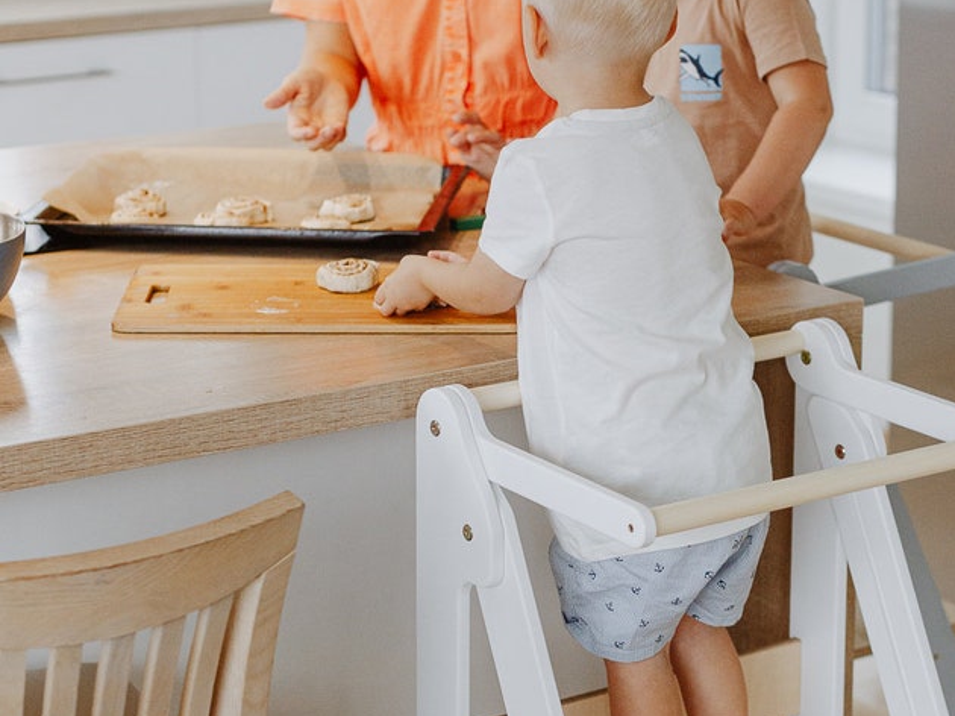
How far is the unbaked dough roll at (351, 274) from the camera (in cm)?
197.2
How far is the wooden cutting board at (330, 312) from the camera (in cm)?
192.4
